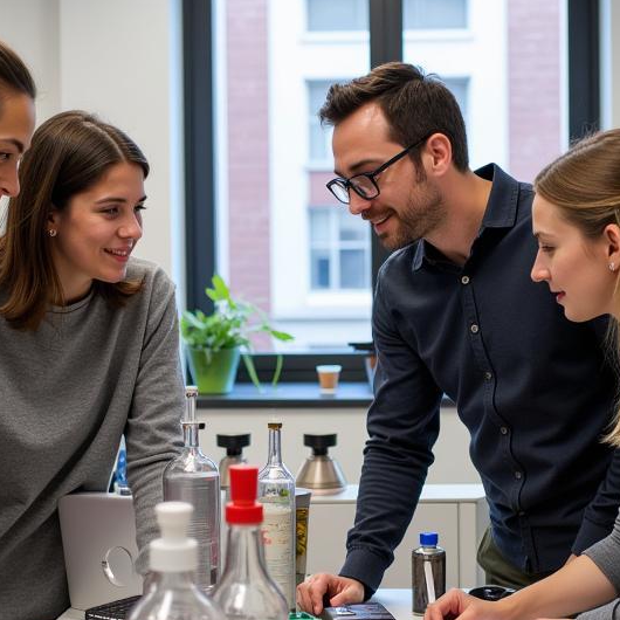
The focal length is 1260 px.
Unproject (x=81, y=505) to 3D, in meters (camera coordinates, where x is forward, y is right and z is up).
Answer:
(1.83, -0.33, -0.28)

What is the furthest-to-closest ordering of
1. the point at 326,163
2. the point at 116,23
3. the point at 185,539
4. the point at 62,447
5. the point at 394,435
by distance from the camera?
the point at 326,163 > the point at 116,23 > the point at 394,435 > the point at 62,447 > the point at 185,539

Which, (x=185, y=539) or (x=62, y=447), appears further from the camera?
(x=62, y=447)

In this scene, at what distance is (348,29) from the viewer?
859 cm

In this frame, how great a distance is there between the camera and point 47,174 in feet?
6.33

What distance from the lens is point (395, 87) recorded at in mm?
2320

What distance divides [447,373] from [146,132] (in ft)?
8.54

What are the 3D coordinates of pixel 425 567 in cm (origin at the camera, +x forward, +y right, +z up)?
(184, 17, -38)

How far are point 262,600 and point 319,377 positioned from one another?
3408 millimetres

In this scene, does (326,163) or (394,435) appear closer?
(394,435)

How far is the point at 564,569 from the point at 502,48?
23.2 ft

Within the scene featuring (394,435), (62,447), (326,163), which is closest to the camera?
(62,447)

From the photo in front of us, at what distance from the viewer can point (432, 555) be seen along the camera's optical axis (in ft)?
6.05

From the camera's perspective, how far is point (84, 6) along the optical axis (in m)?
4.60

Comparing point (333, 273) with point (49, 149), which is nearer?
point (49, 149)

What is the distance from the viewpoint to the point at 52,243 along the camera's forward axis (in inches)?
75.5

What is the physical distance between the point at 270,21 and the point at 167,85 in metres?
4.03

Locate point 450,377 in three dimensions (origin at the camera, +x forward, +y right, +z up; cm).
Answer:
(224, 25, -12)

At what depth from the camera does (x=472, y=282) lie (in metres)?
2.21

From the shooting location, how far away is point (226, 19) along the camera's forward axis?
28.2ft

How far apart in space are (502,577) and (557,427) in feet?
1.04

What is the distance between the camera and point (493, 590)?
181cm

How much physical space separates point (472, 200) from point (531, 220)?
0.17m
